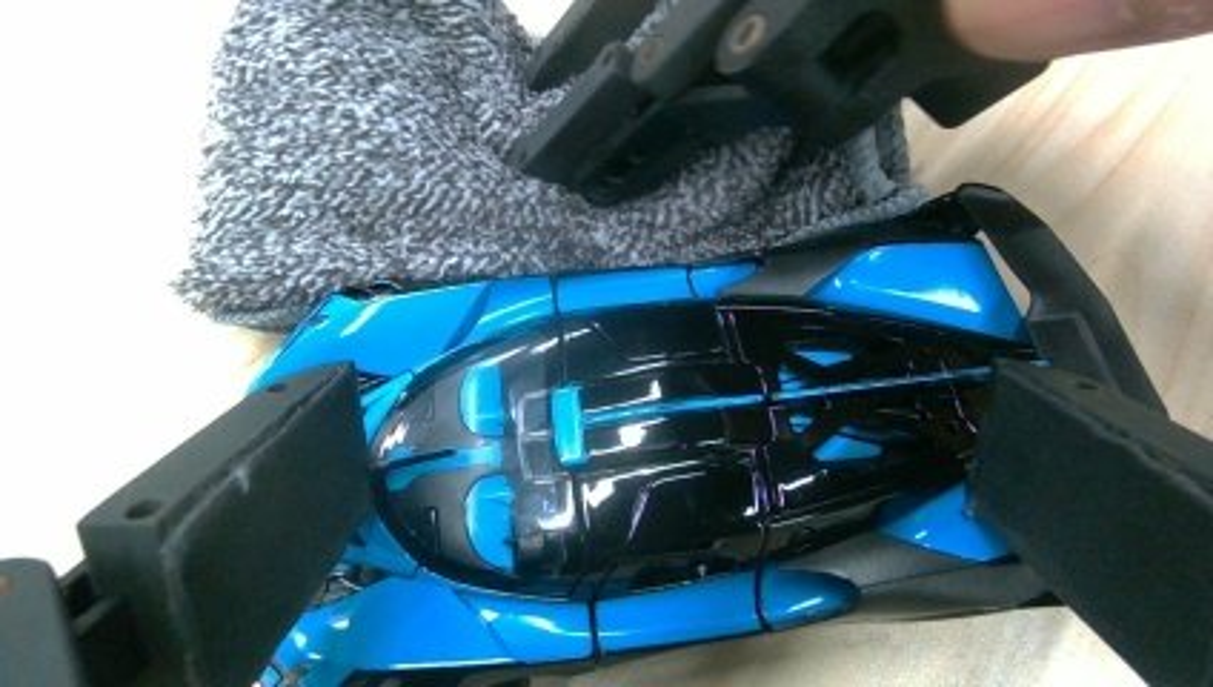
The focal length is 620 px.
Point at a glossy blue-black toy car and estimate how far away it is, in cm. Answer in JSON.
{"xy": [670, 436], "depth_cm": 8.8}
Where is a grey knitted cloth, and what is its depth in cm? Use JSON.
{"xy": [373, 101], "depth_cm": 11.3}
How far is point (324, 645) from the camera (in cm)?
8.1
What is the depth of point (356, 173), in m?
0.110
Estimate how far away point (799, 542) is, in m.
0.089
